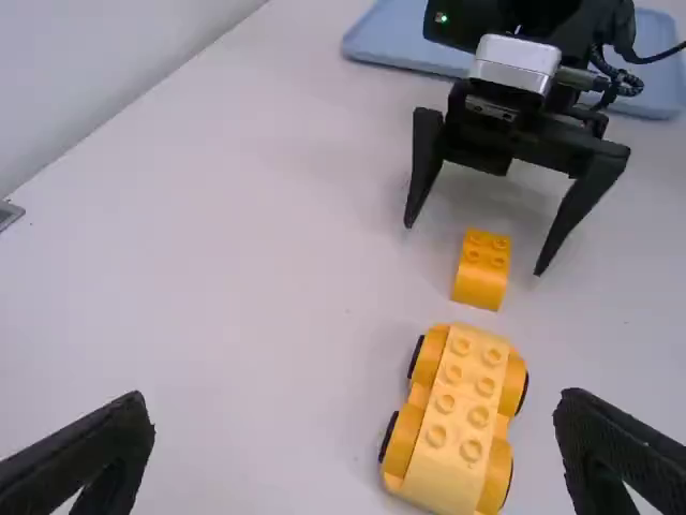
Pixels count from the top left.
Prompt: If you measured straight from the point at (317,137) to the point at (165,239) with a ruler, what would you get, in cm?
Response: 17.1 centimeters.

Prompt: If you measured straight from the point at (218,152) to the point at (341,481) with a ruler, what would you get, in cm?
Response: 29.9 centimeters.

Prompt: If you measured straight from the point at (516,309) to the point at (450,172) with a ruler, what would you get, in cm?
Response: 14.5 centimeters.

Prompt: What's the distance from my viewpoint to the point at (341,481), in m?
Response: 0.212 meters.

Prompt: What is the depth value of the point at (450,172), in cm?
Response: 36.9 centimeters.

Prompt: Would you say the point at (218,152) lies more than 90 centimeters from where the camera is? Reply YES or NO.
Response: NO.

